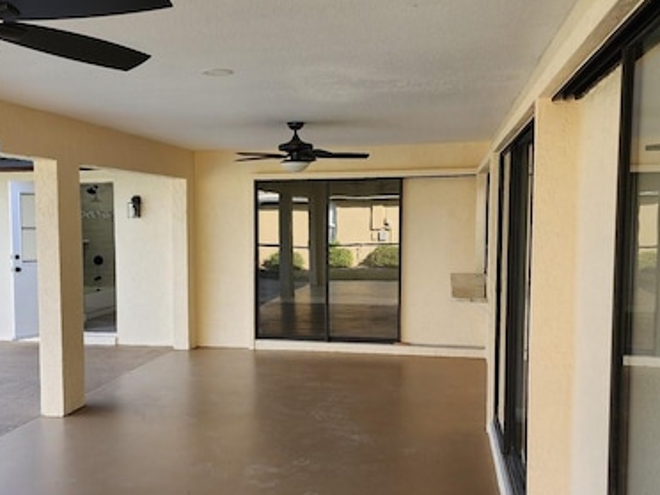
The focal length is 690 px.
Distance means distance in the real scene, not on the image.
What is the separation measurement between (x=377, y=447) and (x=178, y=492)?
164cm

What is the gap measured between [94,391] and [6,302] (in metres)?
3.48

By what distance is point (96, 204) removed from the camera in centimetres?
1050

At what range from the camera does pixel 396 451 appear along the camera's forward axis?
5.09m

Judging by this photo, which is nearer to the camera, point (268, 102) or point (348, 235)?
point (268, 102)

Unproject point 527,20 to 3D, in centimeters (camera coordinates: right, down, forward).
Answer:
(84, -98, 314)

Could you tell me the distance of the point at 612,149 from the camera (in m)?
2.50

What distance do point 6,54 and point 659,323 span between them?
10.4 ft

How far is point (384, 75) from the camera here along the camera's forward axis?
4.29m

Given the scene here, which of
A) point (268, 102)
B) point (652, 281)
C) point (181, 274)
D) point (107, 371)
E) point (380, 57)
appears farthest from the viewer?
point (181, 274)

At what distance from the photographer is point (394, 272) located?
29.5 ft

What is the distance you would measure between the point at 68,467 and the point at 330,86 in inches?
123

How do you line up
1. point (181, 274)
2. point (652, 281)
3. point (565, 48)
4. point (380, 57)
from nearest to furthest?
point (652, 281) < point (565, 48) < point (380, 57) < point (181, 274)

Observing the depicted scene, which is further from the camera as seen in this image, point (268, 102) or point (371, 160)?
point (371, 160)

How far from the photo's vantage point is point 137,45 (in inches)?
130

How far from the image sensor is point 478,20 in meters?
3.13

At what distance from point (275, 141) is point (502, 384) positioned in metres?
3.73

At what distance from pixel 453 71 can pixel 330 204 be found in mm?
4895

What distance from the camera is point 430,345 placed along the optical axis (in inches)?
346

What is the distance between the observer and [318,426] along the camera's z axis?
223 inches

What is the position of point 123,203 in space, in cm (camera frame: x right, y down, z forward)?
(-280, -60, 906)

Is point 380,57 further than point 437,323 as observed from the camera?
No

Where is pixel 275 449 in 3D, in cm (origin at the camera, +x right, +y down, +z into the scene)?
(-41, 151, 504)
